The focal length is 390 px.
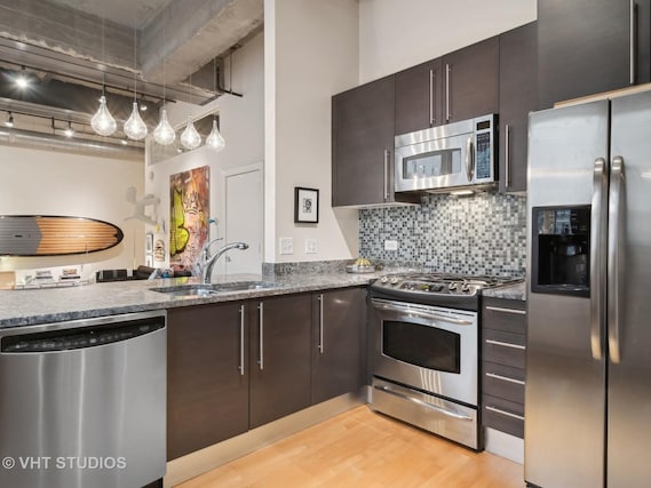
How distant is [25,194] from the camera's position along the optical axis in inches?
251

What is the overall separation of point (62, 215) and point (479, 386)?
23.3 feet

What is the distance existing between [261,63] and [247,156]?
1047mm

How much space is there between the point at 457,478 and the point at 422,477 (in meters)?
0.17

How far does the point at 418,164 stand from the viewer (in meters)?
2.76

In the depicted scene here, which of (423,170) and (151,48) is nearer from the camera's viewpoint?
(423,170)

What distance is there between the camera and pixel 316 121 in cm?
323

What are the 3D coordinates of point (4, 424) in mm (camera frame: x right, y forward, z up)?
(-1167, 1430, -657)

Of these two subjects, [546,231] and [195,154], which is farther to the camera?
[195,154]

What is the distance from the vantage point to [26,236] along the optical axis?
248 inches

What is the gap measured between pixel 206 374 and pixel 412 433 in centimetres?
137

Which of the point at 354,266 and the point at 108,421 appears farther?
the point at 354,266

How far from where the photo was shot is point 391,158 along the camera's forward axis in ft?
9.63

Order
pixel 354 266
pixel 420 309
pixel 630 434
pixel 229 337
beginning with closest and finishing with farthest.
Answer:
pixel 630 434 < pixel 229 337 < pixel 420 309 < pixel 354 266

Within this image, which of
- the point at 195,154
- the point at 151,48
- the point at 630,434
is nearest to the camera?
the point at 630,434

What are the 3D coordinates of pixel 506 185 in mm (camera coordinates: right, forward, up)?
(1069, 2295, 345)

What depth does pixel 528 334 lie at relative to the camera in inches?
71.1

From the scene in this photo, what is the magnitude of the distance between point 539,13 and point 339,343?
2167 millimetres

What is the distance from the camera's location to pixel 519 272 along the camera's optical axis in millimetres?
2598

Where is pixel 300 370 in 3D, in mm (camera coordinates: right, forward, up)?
(-154, 2402, -781)

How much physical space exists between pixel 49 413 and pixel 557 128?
2.39 m

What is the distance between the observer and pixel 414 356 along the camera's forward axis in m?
2.49

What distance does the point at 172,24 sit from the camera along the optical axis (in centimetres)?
392
